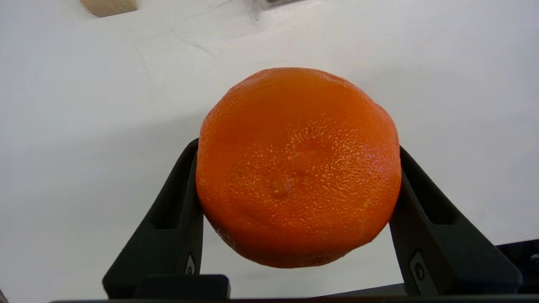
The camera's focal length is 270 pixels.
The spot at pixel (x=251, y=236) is 14cm above the table.
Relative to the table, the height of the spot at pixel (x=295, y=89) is 13cm.
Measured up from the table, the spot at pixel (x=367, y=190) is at 14cm.
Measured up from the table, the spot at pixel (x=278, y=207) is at 14cm.
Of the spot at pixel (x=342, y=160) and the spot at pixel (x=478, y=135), the spot at pixel (x=342, y=160) is higher.
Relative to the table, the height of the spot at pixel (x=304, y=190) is 14cm.
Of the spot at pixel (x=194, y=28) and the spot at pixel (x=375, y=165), the spot at pixel (x=194, y=28) is lower.
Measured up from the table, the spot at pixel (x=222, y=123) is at 13cm.
